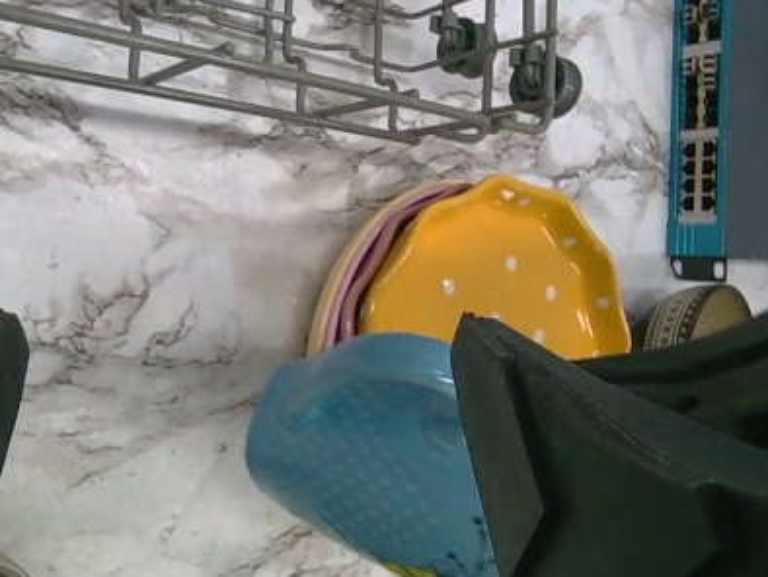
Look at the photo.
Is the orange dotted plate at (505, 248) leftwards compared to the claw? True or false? false
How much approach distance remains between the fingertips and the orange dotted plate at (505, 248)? around 0.175 meters
